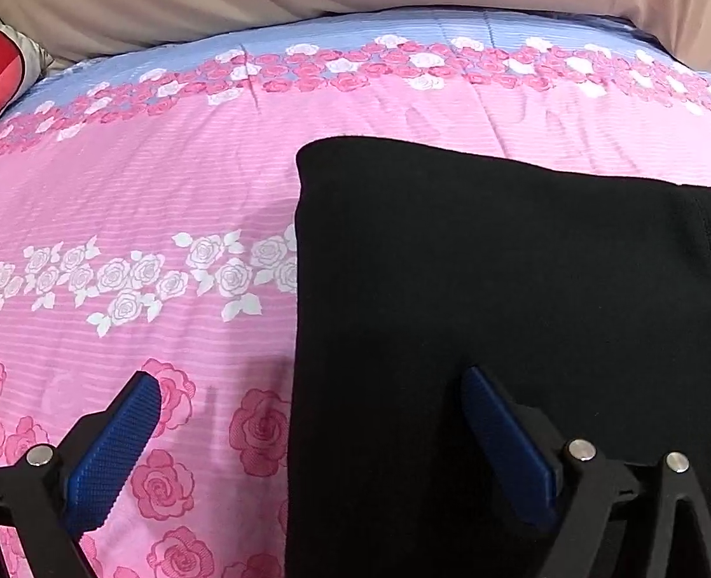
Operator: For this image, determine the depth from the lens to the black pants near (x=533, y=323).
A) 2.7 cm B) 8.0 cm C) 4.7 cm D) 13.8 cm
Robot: D
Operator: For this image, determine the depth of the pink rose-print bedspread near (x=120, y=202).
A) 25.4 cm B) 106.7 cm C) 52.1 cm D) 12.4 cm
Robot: A
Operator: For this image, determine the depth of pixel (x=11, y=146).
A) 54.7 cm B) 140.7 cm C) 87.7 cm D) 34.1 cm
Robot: D
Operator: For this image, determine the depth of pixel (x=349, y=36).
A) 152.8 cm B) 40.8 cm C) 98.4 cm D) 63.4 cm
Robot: B
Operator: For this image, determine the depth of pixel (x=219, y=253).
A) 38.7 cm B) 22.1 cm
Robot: B
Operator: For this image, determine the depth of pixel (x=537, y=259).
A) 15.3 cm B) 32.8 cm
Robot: A
